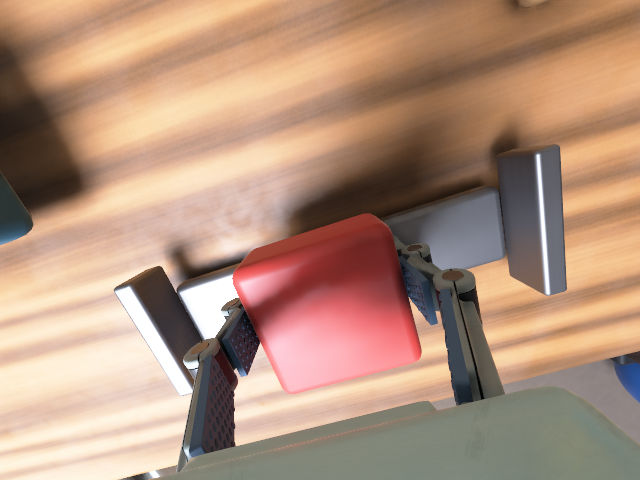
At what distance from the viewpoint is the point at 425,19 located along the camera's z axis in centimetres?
16.2

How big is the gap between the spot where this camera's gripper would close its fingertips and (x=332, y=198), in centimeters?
6.9

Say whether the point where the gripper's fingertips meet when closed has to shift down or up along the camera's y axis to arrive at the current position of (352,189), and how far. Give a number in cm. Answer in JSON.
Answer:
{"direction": "up", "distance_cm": 7.0}

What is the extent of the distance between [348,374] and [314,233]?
85 millimetres

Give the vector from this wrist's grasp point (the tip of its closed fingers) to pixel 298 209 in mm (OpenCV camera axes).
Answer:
(-22, -54, 30)

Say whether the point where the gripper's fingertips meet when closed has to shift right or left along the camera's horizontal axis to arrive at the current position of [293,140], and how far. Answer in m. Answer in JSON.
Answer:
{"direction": "left", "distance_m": 0.025}

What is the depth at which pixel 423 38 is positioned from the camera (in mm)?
165

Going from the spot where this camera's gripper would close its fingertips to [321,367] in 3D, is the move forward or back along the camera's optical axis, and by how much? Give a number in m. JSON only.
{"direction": "back", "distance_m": 0.030}

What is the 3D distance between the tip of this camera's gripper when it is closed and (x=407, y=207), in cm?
9.3

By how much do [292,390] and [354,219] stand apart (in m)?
0.11

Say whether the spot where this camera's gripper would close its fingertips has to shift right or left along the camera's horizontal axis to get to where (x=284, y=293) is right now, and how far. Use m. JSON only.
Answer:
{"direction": "left", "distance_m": 0.023}

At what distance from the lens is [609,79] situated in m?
0.17

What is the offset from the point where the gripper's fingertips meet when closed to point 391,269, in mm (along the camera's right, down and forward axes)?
(32, -14, -47)

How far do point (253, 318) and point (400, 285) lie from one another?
81mm

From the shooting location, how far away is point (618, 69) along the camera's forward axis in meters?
0.17

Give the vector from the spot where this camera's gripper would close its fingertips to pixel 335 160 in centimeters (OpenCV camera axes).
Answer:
(0.8, -9.2, 1.9)

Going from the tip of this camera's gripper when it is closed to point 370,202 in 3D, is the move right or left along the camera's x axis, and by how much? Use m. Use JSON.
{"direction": "right", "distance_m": 0.038}

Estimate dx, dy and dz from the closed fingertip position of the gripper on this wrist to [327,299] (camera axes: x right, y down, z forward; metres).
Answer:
(0.000, 0.003, -0.042)

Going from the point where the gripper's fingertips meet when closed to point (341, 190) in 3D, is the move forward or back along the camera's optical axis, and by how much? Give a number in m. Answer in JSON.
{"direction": "forward", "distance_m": 0.026}

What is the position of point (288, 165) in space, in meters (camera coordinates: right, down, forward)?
(-0.025, -0.059, 0.188)
